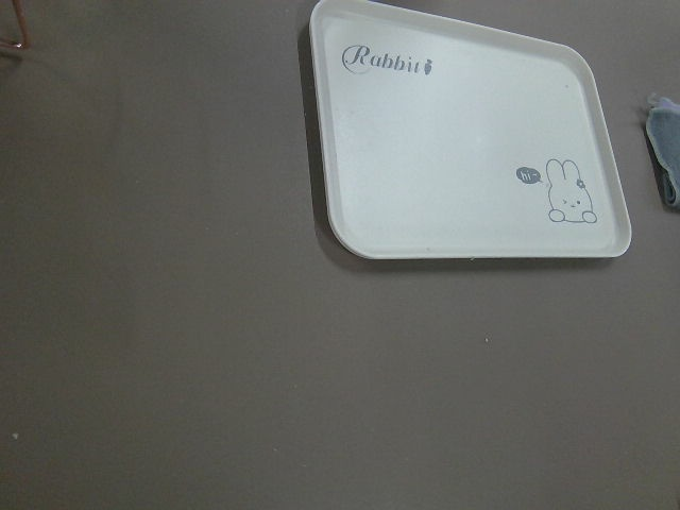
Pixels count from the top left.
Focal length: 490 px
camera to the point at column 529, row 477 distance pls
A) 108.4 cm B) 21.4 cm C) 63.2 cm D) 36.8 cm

D) 36.8 cm

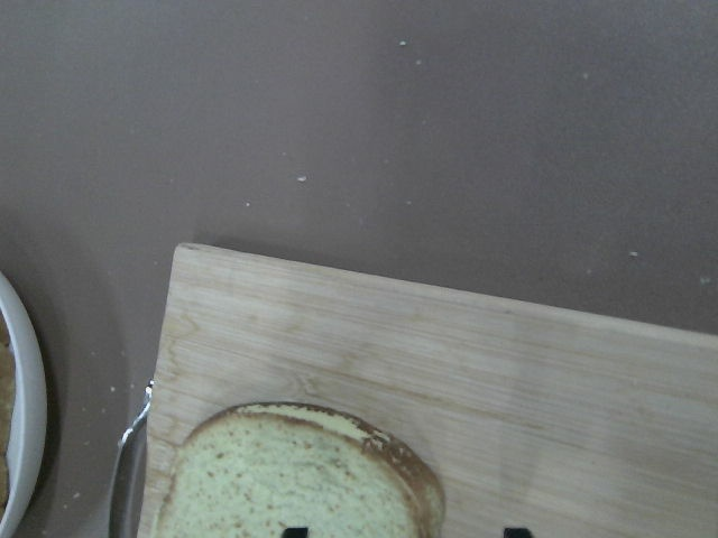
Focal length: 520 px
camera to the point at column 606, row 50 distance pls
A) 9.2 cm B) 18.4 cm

B) 18.4 cm

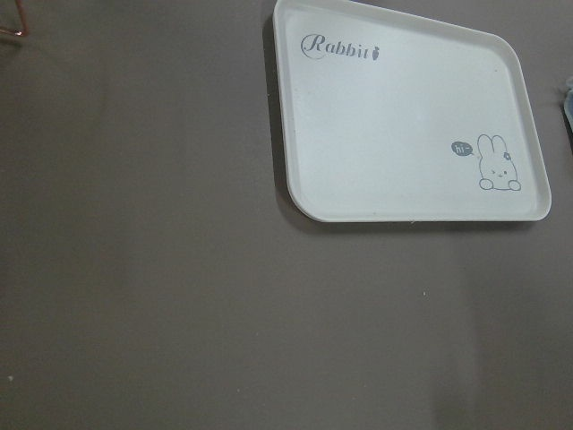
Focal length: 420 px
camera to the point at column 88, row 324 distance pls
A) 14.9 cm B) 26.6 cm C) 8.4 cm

B) 26.6 cm

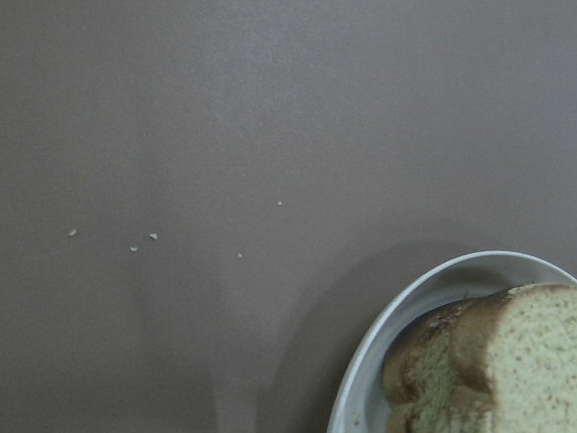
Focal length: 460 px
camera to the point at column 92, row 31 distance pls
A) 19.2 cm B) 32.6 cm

A) 19.2 cm

